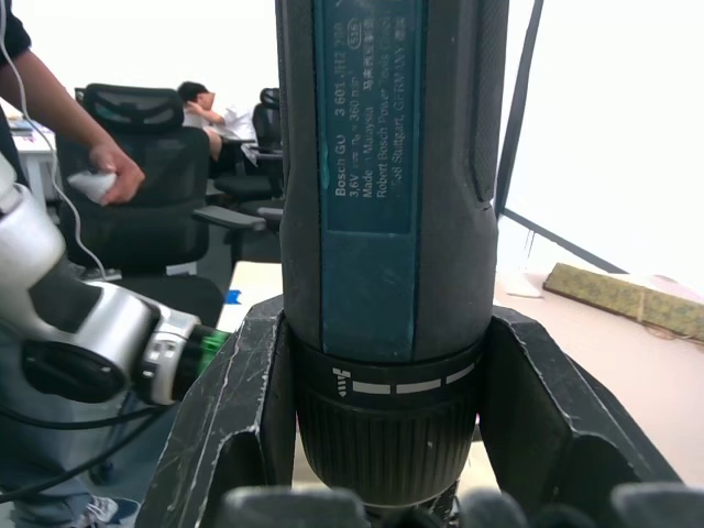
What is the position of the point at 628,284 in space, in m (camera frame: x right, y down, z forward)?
(0.426, 0.035, 0.658)

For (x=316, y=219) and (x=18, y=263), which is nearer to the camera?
(x=316, y=219)

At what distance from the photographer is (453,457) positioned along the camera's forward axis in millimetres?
83

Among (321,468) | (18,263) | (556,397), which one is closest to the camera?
(556,397)

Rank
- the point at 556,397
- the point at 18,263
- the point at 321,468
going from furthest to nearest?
the point at 18,263 → the point at 321,468 → the point at 556,397

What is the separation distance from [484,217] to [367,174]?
0.76 inches

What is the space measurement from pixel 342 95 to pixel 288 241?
0.080ft

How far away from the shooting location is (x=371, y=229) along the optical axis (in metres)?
0.065

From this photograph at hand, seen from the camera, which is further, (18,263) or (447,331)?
(18,263)

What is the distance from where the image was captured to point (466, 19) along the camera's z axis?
5.9cm

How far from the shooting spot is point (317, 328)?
72 mm

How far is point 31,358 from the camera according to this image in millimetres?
255

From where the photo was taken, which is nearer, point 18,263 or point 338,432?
point 338,432

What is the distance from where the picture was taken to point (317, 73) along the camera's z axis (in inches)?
2.42

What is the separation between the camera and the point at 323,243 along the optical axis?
0.067 metres

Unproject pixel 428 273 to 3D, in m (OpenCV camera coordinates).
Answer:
(0.012, 0.002, 0.066)

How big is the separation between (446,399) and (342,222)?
1.40 inches

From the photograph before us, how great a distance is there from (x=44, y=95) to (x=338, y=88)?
0.845 meters

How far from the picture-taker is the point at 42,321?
256 millimetres

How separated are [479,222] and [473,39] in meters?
0.026

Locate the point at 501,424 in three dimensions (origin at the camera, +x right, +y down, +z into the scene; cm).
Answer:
(2.7, 2.9, 7.6)

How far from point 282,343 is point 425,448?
0.105ft

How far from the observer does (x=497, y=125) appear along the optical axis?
6.5 centimetres
